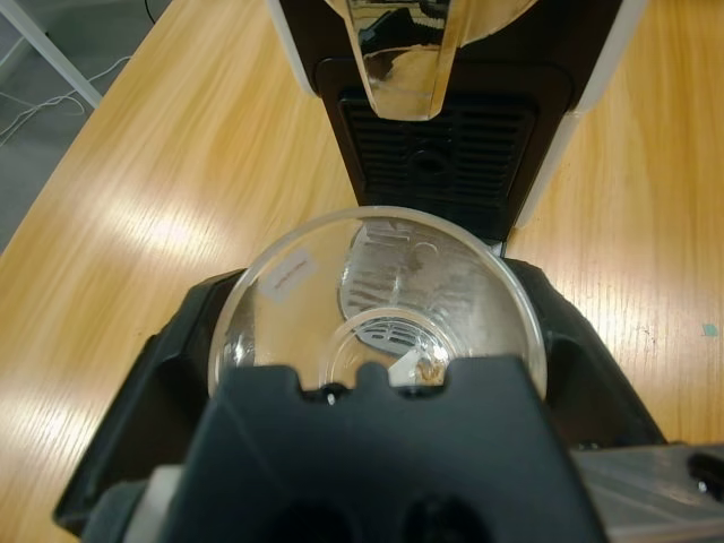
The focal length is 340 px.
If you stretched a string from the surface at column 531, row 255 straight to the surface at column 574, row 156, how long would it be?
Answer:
approx. 8.1 centimeters
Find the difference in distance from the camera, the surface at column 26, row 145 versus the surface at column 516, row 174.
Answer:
approx. 146.8 centimeters
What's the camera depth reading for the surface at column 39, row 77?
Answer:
approx. 181.8 centimeters
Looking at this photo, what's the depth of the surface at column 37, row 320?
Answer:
approx. 25.6 centimeters
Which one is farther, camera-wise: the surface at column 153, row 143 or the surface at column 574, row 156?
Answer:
the surface at column 153, row 143
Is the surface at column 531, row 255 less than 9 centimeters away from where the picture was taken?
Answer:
no
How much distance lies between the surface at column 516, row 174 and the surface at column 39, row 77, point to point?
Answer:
approx. 282.7 centimeters
